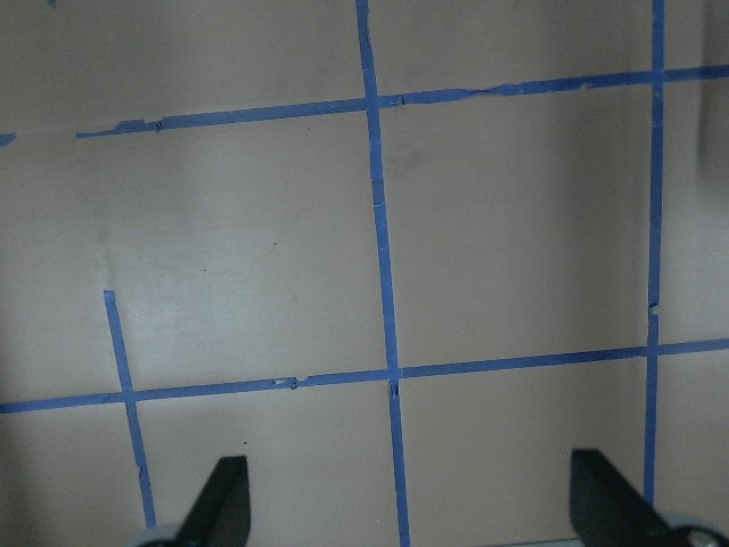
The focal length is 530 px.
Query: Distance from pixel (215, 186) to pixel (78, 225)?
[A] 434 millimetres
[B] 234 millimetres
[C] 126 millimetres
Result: [C] 126 millimetres
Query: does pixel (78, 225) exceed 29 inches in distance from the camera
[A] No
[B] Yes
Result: [A] No
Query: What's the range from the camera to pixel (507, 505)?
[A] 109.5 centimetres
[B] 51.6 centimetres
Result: [B] 51.6 centimetres
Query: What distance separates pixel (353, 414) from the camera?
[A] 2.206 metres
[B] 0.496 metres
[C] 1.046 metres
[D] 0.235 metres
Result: [B] 0.496 metres
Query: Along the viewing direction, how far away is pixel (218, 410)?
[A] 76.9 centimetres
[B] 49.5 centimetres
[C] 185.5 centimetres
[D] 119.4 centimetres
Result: [B] 49.5 centimetres
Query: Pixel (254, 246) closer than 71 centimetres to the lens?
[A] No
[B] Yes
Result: [B] Yes
